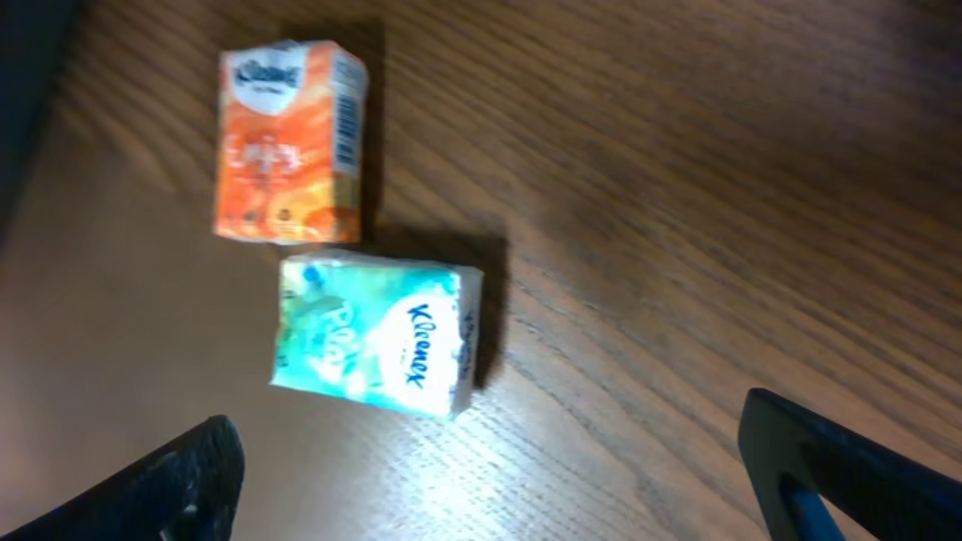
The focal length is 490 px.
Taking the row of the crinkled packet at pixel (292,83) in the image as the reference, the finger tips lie below it.
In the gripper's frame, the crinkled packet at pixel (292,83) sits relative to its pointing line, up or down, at 59 mm up.
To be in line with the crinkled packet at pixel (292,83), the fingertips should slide 70 mm to the left.
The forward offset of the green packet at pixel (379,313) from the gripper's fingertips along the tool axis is 72 mm.
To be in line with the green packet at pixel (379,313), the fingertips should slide 33 mm to the left.
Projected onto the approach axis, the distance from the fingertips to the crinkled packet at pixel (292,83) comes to 122 mm.
